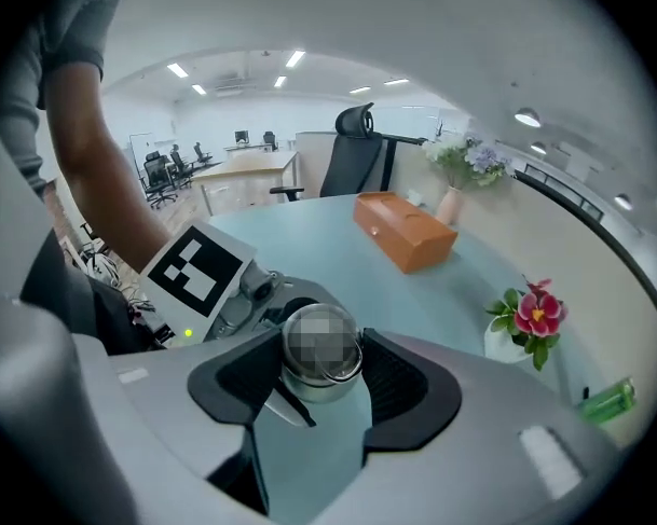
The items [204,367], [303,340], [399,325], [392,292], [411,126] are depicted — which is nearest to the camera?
[204,367]

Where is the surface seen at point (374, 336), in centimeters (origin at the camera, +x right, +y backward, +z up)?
(2.9, -9.8, -4.8)

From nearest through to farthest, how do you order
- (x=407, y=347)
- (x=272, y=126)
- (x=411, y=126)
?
1. (x=407, y=347)
2. (x=411, y=126)
3. (x=272, y=126)

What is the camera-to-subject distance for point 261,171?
104.7 centimetres

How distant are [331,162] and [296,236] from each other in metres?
0.778

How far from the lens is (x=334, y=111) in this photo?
394.4cm

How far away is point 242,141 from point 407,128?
4.764 m

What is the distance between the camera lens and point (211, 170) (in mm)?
1114

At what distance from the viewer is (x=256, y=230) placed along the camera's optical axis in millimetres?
417

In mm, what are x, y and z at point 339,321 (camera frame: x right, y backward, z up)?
(7, -107, -40)

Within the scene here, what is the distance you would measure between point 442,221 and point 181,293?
2.227 feet

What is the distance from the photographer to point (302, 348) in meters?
0.100

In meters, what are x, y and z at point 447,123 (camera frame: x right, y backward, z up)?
(3.082, -2.737, 3.481)

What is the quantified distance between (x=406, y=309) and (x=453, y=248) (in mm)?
293

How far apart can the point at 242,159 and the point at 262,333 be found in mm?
2079

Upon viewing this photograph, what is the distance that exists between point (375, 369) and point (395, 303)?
0.669ft

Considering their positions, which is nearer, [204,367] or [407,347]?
[204,367]

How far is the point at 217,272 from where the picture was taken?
0.105 meters

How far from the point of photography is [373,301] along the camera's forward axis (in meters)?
0.277

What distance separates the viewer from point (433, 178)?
53.2cm

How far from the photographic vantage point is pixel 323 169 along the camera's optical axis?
135.0 centimetres

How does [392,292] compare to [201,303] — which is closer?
[201,303]

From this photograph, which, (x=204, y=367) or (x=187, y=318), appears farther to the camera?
(x=187, y=318)
